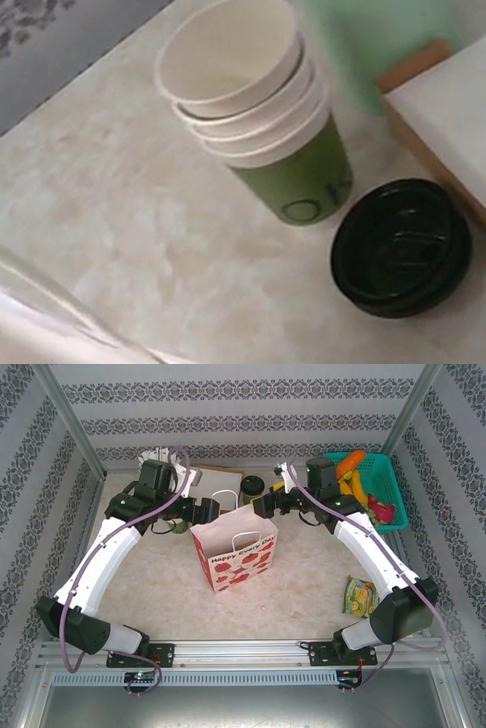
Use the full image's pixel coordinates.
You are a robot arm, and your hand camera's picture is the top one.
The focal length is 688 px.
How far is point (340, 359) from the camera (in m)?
0.430
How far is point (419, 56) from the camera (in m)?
0.489
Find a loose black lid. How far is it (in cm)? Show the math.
Position in the image: (405, 248)
Endpoints: (339, 291), (460, 211)
Span in pixels = √((460 − 339)² + (291 − 211)²) = 145 px
Actual span ≈ 8.9 cm
Depth = focal length × actual span / span in pixels = 688 × 8.9 / 145 = 42.2 cm
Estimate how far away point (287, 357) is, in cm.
44.2
